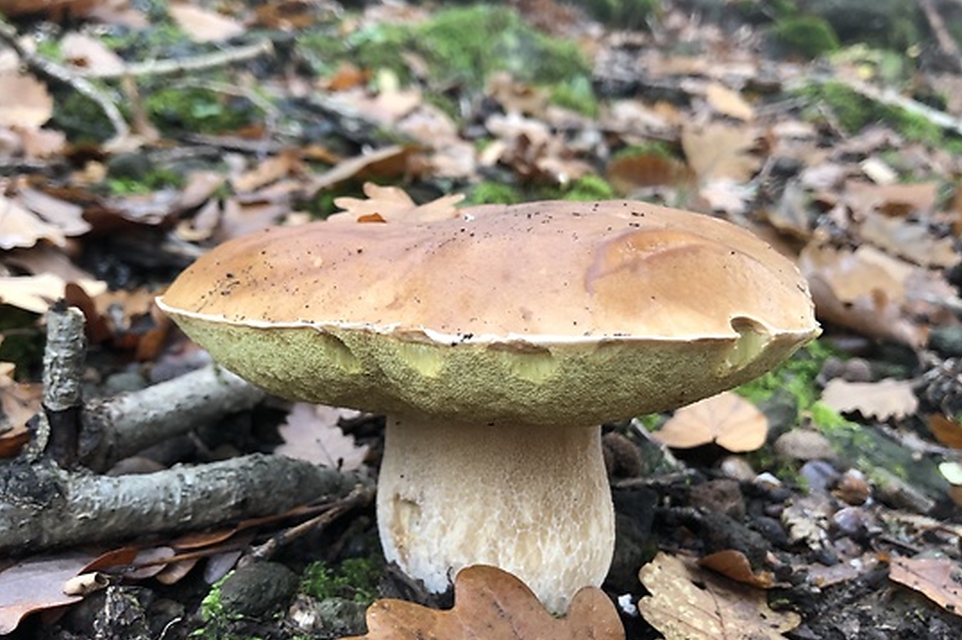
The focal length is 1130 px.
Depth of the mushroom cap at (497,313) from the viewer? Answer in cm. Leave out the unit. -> 23.8
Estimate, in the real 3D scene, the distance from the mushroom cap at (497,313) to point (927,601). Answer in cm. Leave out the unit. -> 17.5
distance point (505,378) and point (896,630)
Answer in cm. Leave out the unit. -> 15.4
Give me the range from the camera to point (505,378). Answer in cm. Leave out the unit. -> 24.4
